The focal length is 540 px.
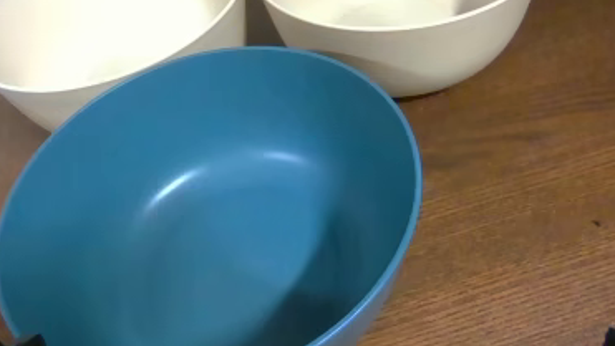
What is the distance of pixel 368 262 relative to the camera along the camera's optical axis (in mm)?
242

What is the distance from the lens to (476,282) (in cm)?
23.9

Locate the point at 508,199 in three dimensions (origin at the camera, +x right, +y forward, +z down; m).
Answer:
(0.099, 0.264, 0.013)

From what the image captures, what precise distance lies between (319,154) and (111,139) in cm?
10.3

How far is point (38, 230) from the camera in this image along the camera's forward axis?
22.9cm

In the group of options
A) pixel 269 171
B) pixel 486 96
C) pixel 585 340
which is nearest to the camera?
pixel 585 340

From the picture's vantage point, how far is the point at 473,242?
0.252 metres

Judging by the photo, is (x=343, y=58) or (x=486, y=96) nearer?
(x=343, y=58)

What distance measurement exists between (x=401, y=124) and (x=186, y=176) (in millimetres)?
131

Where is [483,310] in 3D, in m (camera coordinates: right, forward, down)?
(0.076, 0.230, 0.059)

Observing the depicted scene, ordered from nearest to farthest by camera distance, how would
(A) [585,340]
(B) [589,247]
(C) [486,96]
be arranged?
(A) [585,340]
(B) [589,247]
(C) [486,96]

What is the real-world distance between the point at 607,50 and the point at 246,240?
24.5 centimetres

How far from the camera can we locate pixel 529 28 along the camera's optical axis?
1.138 feet

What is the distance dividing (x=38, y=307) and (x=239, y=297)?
0.084 meters

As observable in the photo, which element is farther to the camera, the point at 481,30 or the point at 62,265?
the point at 481,30

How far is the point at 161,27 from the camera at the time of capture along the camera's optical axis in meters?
0.404

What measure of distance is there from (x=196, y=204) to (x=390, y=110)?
122 mm

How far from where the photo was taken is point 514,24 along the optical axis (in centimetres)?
28.4

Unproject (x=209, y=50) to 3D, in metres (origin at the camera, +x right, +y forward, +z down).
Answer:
(-0.052, 0.289, -0.066)

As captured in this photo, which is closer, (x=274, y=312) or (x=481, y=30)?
(x=274, y=312)

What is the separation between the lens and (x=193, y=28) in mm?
400

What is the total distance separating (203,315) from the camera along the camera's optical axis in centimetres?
24.7

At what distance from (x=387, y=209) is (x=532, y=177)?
0.089 metres
